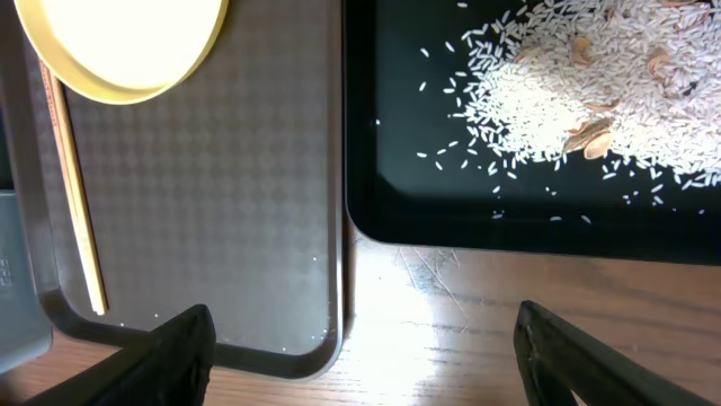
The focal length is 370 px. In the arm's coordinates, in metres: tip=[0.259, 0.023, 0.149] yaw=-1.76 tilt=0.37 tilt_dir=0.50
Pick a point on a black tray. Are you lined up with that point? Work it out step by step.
Black tray: at (417, 204)
Spot straight below the gripper: (414, 221)
Offset right in the image ≈ 0.001 m
Offset up in the image ≈ 0.010 m
Image right, in the arm's axes = (cos(yaw), sin(yaw)) = (cos(-1.76), sin(-1.76)) = (-0.188, -0.982)
Image up, in the arm's axes = (-sin(yaw), cos(yaw)) = (0.982, -0.188)
Move = offset right · image right + offset up · image up = 0.001 · (-0.188, -0.982) + 0.010 · (0.982, -0.188) = (0.010, -0.003) m
Target = tip + move = (0.259, 0.023) + (0.010, -0.003) = (0.269, 0.020) m
Distance to move = √(0.010² + (-0.003)²) = 0.010 m
Lined up (within 0.02 m)? 0.010 < 0.02, so yes
